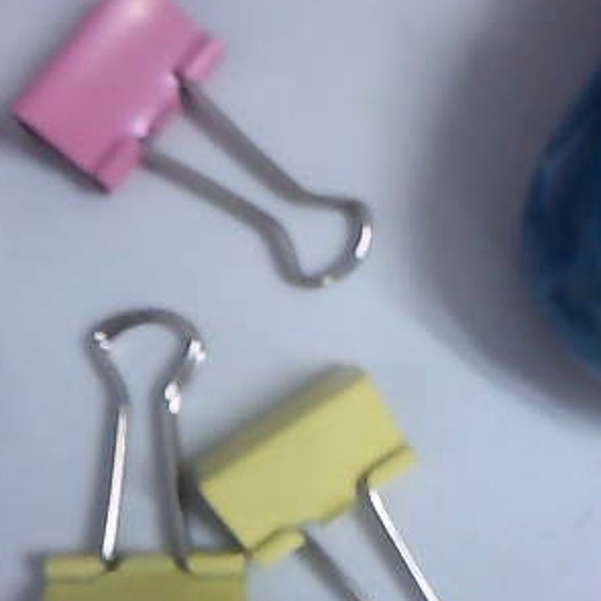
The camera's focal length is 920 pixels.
- If the wrist camera rolled 180 degrees about its lens axis, on which side of the pink clip seen at (104, 96) would the yellow clip seen at (290, 473) appear, right or left?
= left
- If a robot mixed up left and right and fetched what it thought was the right one of the pink clip seen at (104, 96) and the yellow clip seen at (290, 473) in this image, which would it bring, the pink clip seen at (104, 96) or the yellow clip seen at (290, 473)?
= the pink clip
